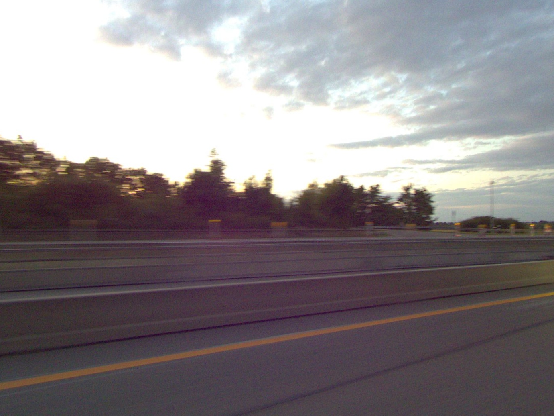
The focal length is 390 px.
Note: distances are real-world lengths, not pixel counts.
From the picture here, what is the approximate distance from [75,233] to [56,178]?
6364mm

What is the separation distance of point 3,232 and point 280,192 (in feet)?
101

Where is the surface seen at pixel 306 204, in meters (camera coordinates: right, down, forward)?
(3.26, -0.41, 45.23)

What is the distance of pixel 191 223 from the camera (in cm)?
3498

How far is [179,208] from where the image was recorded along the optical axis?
117 ft

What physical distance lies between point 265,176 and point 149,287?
39.5 meters

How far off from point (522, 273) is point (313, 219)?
36.1 m

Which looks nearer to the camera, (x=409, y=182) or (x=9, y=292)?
(x=9, y=292)

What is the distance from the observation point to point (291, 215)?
44.7m

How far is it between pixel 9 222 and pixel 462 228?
2243 inches

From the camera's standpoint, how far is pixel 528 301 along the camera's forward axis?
7.74 metres

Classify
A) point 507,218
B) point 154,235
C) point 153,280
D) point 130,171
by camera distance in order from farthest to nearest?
point 507,218 → point 130,171 → point 154,235 → point 153,280

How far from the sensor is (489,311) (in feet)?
22.0

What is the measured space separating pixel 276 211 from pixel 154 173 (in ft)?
79.9

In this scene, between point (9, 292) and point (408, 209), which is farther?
point (408, 209)

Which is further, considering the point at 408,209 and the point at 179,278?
the point at 408,209

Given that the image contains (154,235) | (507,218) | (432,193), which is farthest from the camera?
(507,218)

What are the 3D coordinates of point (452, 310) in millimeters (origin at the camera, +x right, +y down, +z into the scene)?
(2889, 1634, 6805)

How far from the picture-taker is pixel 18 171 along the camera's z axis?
139ft

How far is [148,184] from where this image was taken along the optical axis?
55420mm

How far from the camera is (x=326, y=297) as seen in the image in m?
6.36

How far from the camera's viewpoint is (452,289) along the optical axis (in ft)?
26.9

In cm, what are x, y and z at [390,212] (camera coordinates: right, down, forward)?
(1913, 78, 6905)
